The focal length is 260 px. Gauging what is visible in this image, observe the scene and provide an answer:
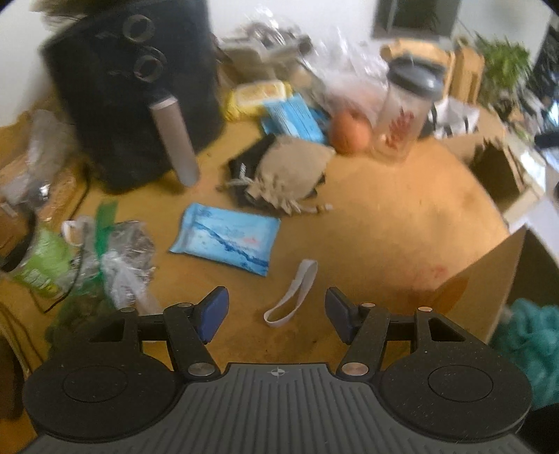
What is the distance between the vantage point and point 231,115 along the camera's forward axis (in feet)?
1.432

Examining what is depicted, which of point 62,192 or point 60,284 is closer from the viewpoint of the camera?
point 60,284

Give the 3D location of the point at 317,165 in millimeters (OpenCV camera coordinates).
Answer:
(54, -91, 346)

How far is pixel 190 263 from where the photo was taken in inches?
11.75

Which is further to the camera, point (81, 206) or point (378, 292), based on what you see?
point (81, 206)

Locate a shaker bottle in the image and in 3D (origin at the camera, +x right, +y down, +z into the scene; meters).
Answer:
(405, 108), at (0.180, -0.172, 0.304)

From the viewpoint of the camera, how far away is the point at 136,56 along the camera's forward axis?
8.06 inches

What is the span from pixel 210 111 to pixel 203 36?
0.402 feet

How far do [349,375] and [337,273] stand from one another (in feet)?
0.821

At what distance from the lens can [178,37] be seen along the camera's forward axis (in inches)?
8.87

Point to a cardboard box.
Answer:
[489, 279]

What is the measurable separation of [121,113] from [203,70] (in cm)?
12.4

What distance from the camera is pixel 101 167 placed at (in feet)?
0.995

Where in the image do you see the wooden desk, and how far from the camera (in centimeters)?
(384, 224), 33.8 centimeters

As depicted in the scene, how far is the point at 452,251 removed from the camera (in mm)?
318

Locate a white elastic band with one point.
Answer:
(292, 296)

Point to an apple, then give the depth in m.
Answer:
(350, 129), 0.369 m

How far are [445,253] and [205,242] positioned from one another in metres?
0.325

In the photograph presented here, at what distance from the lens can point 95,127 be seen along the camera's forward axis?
244mm

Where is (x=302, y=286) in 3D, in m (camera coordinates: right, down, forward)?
(0.028, 0.062, 0.285)

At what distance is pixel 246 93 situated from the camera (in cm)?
44.2

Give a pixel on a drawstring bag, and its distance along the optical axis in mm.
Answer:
(288, 175), 335 mm
